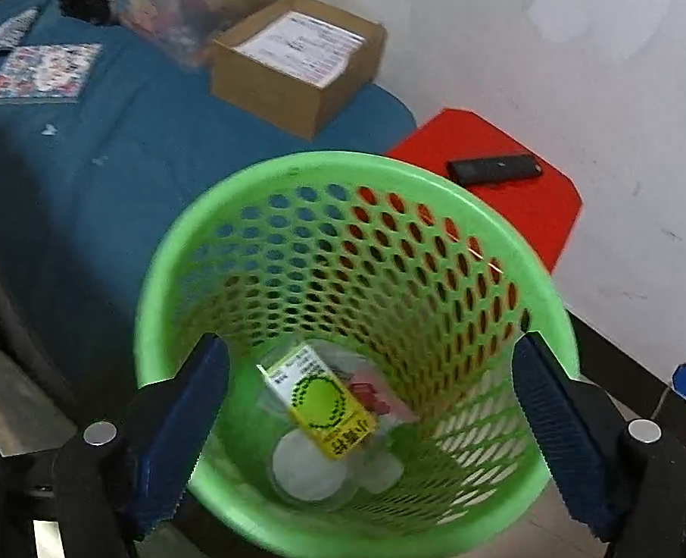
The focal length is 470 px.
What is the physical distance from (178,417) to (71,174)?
2.110ft

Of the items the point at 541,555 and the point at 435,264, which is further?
the point at 541,555

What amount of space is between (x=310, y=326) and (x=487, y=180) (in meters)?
0.312

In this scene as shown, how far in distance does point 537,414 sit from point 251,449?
1.222 ft

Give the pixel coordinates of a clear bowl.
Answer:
(309, 469)

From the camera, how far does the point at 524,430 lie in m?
0.276

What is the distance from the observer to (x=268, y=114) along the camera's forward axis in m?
0.705

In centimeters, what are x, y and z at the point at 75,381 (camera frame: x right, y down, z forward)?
(-30.1, 12.4, 45.8)

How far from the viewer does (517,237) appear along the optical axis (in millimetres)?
320

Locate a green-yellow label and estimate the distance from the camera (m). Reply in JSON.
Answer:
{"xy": [328, 405], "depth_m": 0.391}

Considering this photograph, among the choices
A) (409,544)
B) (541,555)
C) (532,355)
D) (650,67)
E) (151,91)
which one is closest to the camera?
(532,355)

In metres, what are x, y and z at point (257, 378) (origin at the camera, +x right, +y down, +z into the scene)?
(-0.086, 0.101, 0.457)

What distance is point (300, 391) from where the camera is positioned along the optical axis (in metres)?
0.392

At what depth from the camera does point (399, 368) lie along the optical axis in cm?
47.3

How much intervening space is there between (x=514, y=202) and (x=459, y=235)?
307 mm

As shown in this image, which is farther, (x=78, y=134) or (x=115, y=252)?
(x=78, y=134)

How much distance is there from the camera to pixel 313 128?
2.271 feet

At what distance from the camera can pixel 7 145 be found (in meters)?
0.584

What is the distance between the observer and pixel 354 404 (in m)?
0.395

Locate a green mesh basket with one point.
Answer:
[354, 166]
